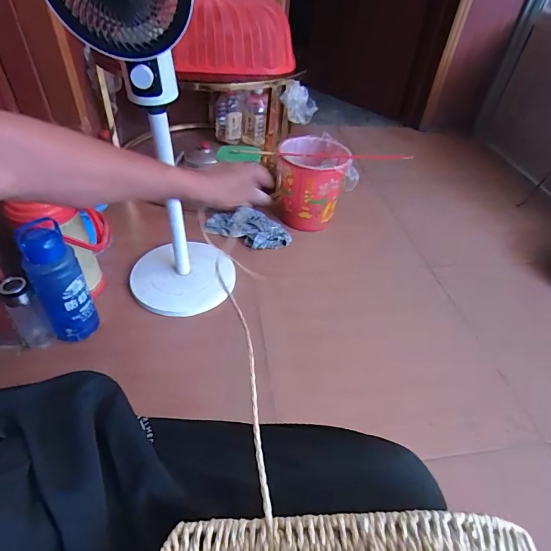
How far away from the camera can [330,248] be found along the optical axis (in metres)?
1.34

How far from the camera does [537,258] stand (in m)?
1.31

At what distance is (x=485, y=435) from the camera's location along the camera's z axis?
0.84 metres

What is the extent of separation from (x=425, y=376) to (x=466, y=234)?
0.78m

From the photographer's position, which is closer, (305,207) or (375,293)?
(375,293)

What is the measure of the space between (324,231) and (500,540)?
1200 millimetres

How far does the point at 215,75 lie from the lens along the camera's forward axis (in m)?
1.11

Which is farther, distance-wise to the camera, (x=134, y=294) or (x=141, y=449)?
(x=134, y=294)

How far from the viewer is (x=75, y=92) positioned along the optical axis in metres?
1.12

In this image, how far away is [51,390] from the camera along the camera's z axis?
14.73 inches

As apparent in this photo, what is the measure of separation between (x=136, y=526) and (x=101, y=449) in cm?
6.9

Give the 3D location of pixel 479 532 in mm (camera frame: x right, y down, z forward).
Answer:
(130, 163, 235)

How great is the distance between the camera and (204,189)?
53.2 cm

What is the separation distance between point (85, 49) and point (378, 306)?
3.862 feet

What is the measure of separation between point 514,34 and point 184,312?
2.46 metres

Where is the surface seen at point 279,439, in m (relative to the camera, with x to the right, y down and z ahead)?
(0.004, 0.153, 0.344)

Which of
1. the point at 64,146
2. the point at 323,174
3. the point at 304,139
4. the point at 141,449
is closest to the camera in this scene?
the point at 141,449

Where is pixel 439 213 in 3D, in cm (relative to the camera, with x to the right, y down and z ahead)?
(69.3, -26.1, 156.6)

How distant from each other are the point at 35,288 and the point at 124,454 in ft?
2.11

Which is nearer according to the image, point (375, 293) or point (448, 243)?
point (375, 293)

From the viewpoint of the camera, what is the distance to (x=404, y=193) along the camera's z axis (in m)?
1.65

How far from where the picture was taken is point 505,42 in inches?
85.62

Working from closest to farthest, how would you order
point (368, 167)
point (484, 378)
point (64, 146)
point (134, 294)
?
1. point (64, 146)
2. point (484, 378)
3. point (134, 294)
4. point (368, 167)
